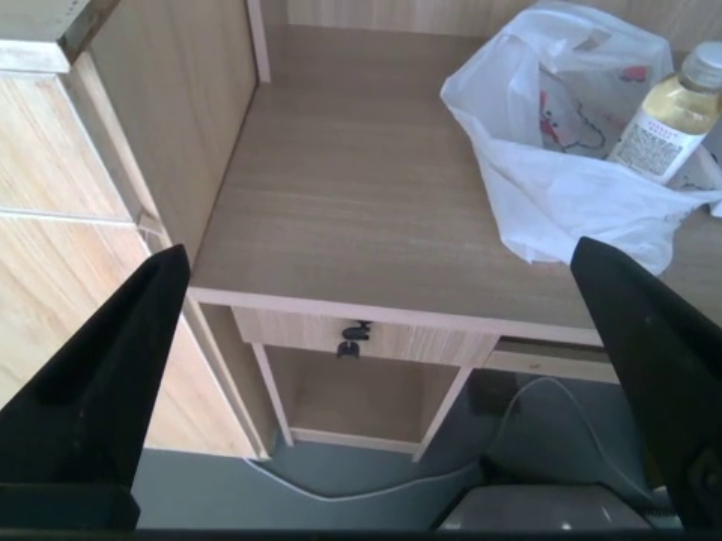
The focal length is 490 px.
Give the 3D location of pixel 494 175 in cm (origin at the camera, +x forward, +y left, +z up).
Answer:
(50.7, -13.0, 9.3)

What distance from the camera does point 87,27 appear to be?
277mm

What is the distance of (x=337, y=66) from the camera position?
68.0cm

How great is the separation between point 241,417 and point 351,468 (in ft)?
1.185

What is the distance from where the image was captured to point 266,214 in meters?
0.525

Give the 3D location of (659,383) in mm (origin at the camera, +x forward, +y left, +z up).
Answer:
(99, -56, -22)

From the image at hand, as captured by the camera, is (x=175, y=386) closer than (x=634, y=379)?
No

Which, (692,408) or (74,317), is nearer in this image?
(692,408)

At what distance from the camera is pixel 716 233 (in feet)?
1.783

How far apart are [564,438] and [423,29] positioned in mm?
863

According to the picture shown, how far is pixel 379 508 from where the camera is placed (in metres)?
0.996

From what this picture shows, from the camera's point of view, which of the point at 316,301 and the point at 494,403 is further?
the point at 494,403

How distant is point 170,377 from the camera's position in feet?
2.090

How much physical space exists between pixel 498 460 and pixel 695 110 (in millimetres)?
817

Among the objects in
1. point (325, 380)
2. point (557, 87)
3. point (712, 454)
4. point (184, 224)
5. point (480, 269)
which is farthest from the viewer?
point (325, 380)

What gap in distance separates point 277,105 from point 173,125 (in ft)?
0.794

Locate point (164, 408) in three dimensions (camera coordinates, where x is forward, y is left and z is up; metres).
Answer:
(0.749, 0.299, -0.211)

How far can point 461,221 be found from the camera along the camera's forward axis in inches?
20.99

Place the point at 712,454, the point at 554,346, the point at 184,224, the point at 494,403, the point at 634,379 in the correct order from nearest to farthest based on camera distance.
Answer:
the point at 712,454
the point at 634,379
the point at 184,224
the point at 554,346
the point at 494,403

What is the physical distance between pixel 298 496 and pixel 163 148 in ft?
2.707

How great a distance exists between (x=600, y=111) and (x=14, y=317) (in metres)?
0.716

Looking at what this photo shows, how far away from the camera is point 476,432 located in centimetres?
109.2

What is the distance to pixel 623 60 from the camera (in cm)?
59.4
